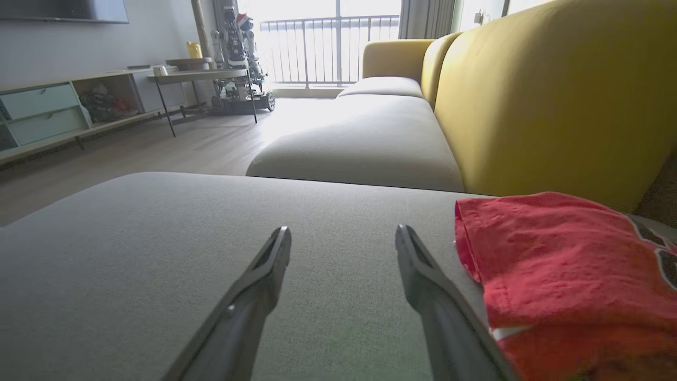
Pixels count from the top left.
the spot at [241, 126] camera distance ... 250cm
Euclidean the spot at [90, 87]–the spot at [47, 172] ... 91cm
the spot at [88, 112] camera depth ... 201cm
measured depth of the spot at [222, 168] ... 163cm
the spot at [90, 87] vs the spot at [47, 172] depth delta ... 45cm
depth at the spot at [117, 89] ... 220cm
